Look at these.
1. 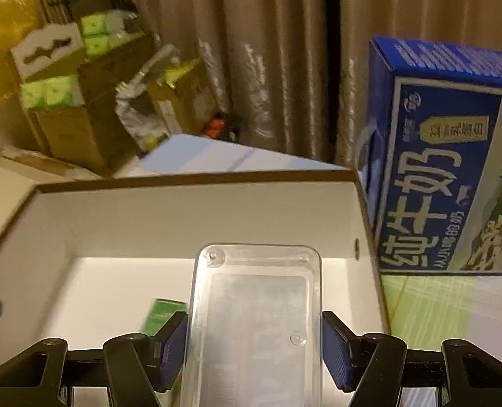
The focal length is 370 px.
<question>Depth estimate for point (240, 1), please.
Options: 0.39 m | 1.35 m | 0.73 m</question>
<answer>1.35 m</answer>
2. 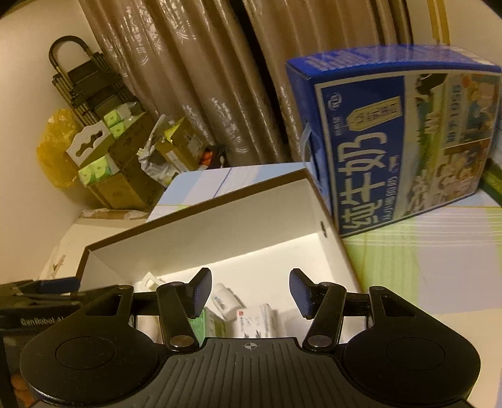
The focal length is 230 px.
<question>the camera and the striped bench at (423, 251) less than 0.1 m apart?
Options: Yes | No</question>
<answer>No</answer>
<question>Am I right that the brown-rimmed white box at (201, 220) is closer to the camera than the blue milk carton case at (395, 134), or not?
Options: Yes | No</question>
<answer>No</answer>
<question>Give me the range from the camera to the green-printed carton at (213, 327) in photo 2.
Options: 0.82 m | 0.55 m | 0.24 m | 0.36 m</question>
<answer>0.24 m</answer>
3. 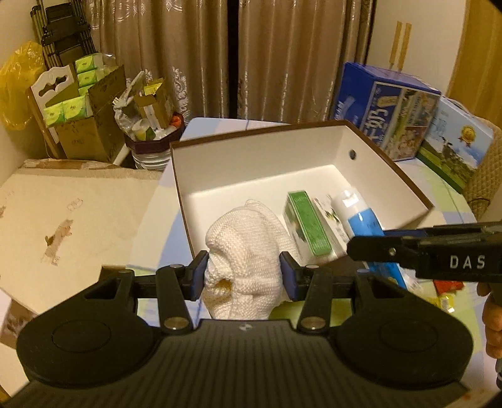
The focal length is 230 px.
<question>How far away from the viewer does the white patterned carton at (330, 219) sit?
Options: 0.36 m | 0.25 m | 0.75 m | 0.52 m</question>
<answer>0.36 m</answer>
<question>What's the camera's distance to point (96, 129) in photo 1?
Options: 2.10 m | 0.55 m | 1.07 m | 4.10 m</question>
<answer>1.07 m</answer>
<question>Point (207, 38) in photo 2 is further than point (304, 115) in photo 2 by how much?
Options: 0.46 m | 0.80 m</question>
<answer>0.80 m</answer>
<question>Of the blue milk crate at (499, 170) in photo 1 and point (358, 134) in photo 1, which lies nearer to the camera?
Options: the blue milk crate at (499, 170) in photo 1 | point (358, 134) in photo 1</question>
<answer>the blue milk crate at (499, 170) in photo 1</answer>
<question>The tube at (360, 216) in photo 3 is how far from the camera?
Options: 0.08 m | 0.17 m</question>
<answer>0.17 m</answer>
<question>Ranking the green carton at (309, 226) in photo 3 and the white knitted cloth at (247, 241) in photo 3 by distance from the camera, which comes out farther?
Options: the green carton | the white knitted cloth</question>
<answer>the green carton</answer>
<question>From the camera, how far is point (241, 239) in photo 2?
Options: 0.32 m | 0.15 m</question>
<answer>0.32 m</answer>
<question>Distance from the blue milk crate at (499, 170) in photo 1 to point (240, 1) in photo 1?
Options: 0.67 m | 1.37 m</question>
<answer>1.37 m</answer>
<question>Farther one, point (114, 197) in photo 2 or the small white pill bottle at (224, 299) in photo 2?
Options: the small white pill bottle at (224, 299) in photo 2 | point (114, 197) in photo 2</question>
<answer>point (114, 197) in photo 2</answer>
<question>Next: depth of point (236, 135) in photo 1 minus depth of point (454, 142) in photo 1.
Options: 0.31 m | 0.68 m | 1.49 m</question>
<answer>1.49 m</answer>
